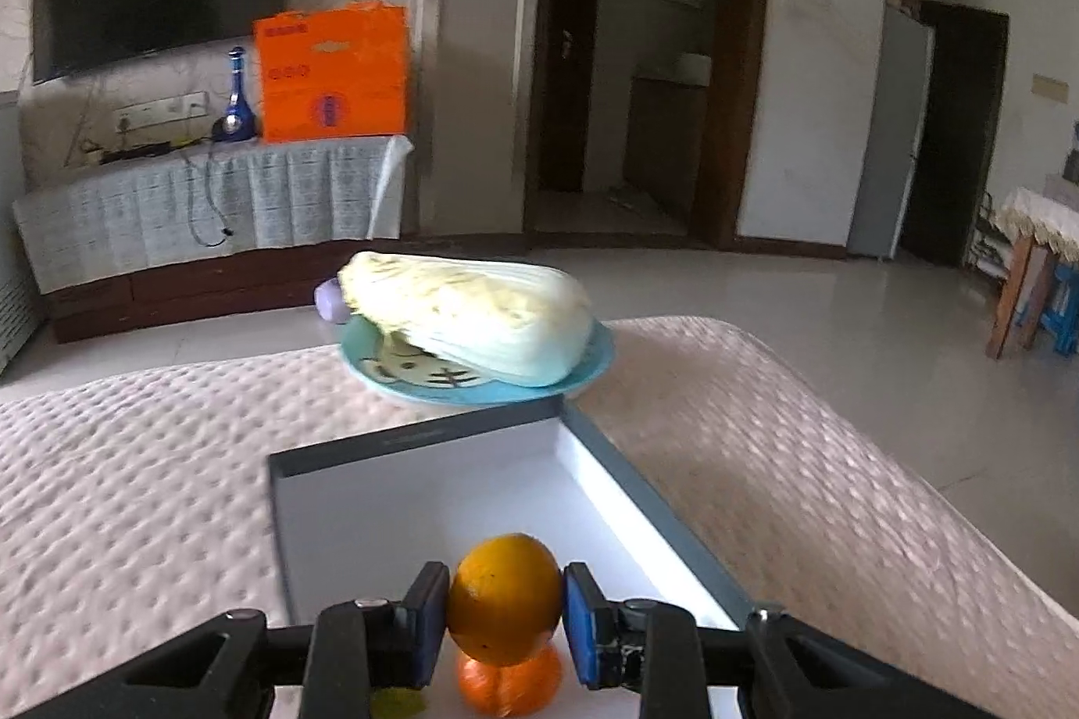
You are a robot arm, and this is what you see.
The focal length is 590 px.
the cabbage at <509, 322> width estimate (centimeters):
7.5
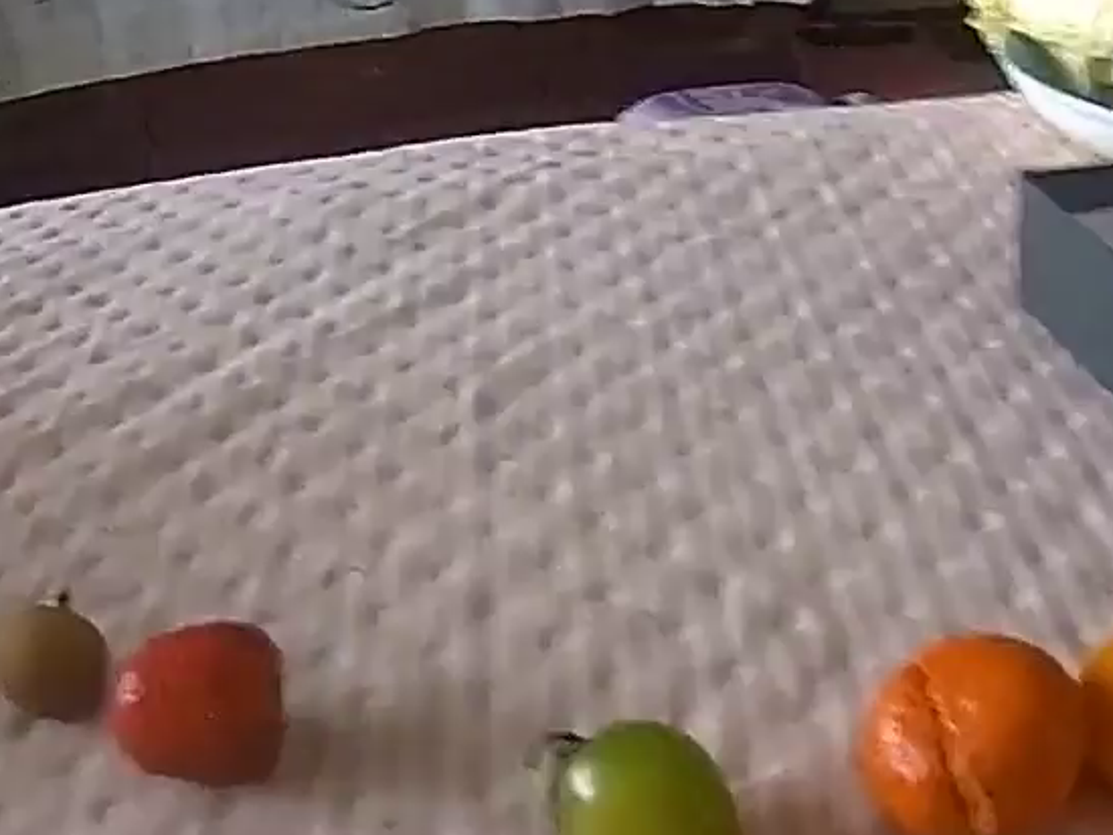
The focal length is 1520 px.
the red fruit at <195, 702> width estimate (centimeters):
3.4
